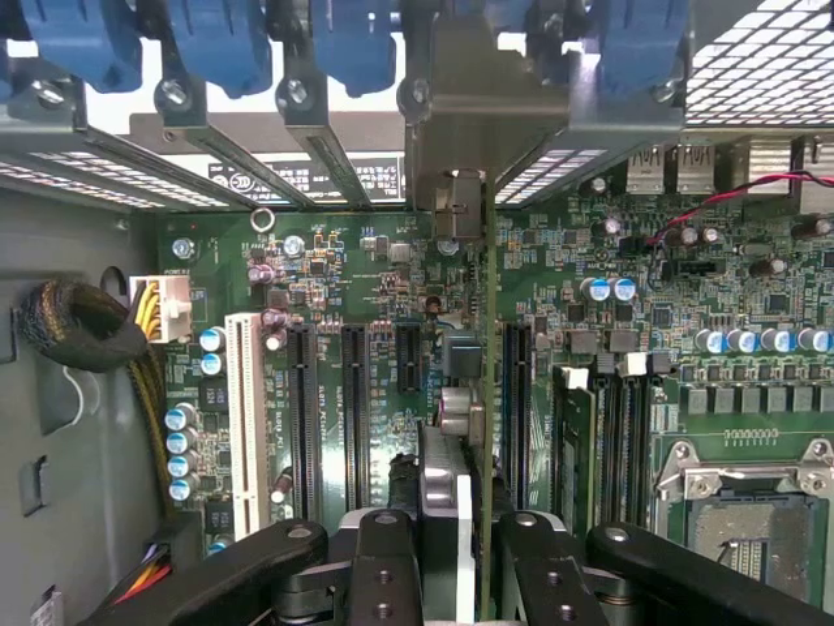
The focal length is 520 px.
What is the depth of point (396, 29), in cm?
7.6
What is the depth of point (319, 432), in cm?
19.9
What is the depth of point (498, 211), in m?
0.195
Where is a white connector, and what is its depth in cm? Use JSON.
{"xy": [244, 352], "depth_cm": 18.3}
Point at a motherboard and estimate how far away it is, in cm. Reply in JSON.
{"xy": [665, 398], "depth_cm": 20.1}
